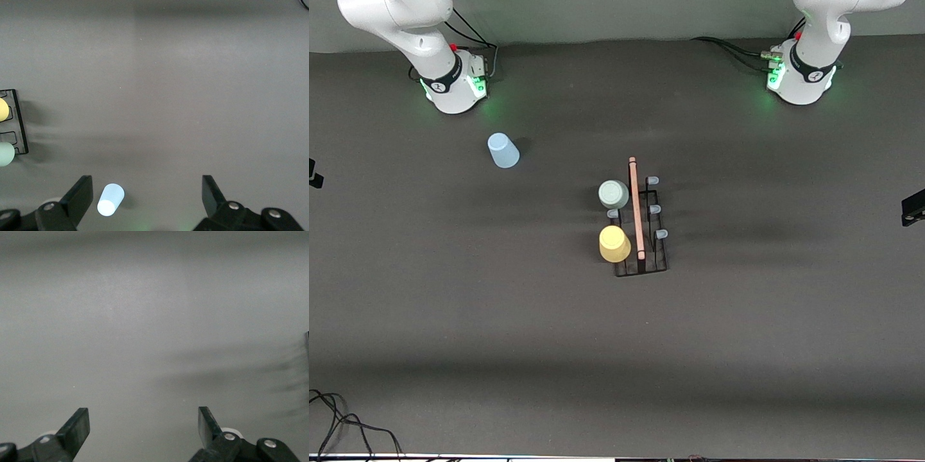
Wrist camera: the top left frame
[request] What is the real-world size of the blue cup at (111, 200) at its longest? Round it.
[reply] Roughly 11 cm
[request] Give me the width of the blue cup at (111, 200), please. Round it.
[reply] Roughly 7 cm
